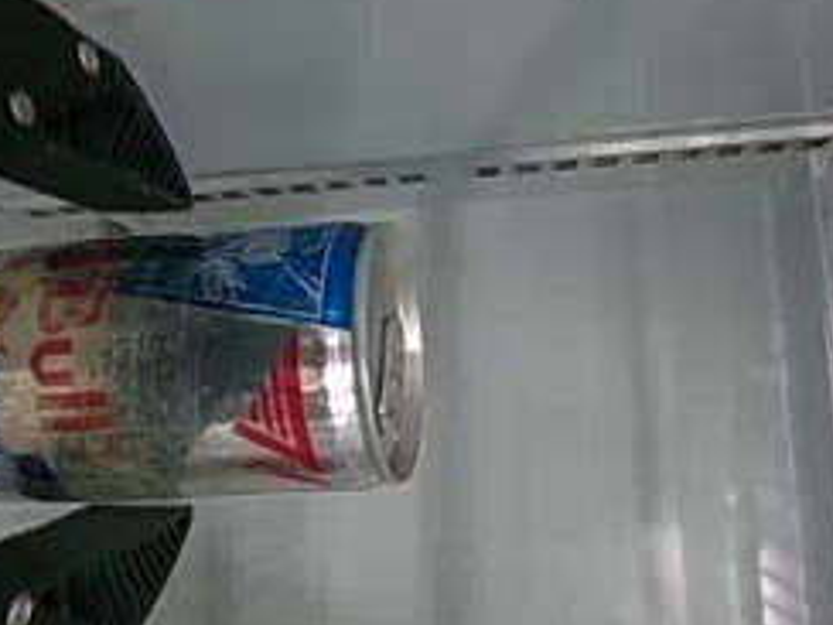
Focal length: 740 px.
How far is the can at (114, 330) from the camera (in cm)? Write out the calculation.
Physical size ≈ 4.8 cm
Edges: (109, 239), (124, 495)
Size in pixels = √((124 - 109)² + (495 - 239)²) = 256 px
Depth = focal length · physical size / size in pixels = 740 · 4.8 / 256 = 13.9 cm
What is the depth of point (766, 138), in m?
0.250
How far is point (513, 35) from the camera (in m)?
0.190
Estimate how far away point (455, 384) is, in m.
0.294
